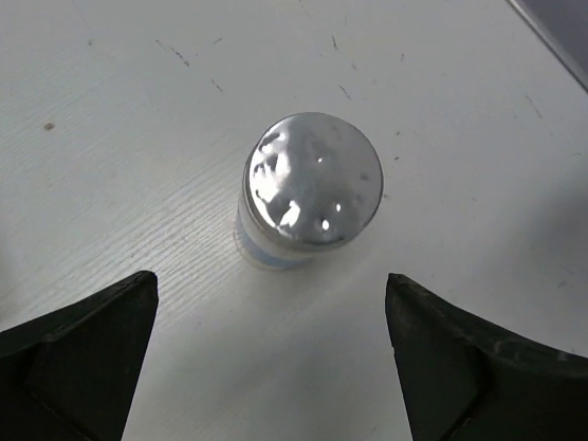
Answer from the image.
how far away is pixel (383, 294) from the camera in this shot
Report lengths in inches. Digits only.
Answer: 12.6
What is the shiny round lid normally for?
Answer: closing a container
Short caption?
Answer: Silver-topped container on a scuffed white surface
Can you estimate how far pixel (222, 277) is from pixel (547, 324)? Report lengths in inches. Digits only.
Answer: 10.5
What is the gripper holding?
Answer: The gripper isn't holding anything.
